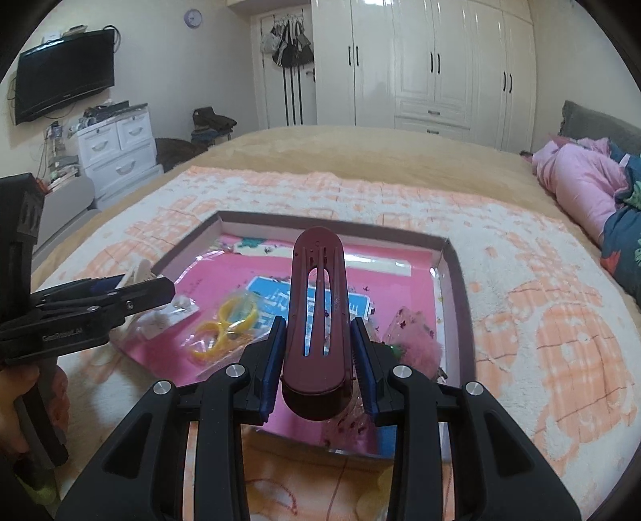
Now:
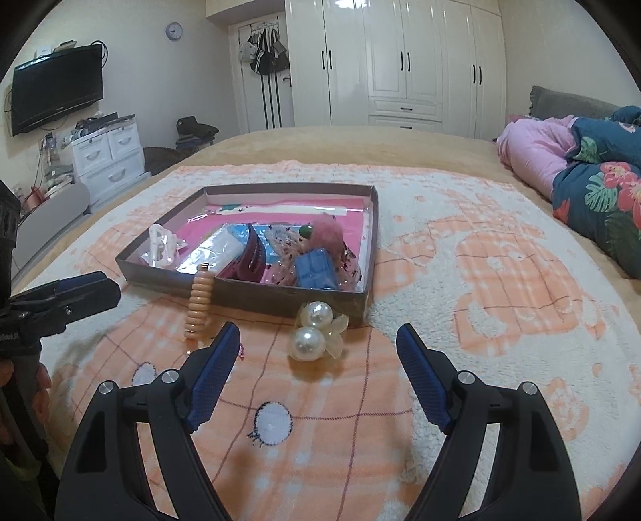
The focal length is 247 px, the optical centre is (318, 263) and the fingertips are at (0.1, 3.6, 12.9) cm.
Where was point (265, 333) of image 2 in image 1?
[322, 478]
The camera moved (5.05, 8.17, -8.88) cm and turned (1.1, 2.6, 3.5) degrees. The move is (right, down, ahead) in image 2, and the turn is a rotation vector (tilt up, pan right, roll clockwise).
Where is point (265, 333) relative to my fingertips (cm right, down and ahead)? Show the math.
Same point in image 1: (322, 478)
Lens distortion: too large to triangulate
Estimated depth: about 19.6 cm
Right of the camera: about -4.4 cm
Down from the camera: about 5.8 cm
Offset = (right, down, depth) - fingertips = (-4.4, 5.8, 19.6) - (0.1, 3.6, 12.9) = (-4.5, 2.2, 6.7) cm
Is that point where the fingertips would close? no
